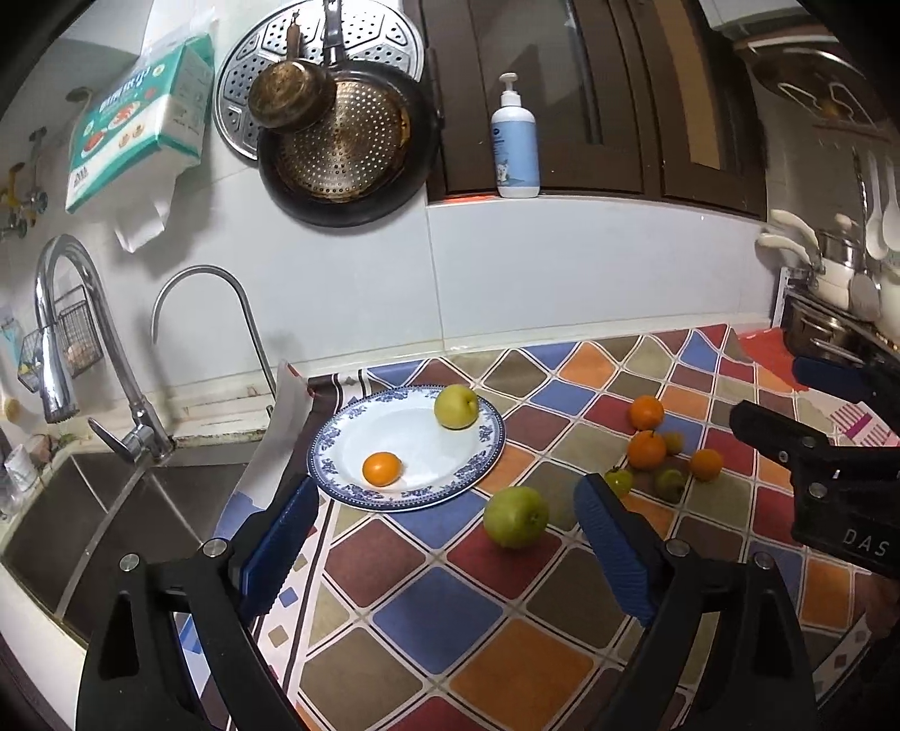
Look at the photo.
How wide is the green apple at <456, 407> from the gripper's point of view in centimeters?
roughly 5.1 centimetres
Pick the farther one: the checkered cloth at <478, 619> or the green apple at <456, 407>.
the green apple
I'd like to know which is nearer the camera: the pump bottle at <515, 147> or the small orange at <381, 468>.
the small orange
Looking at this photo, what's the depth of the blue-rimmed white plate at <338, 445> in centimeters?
roughly 38.7 centimetres
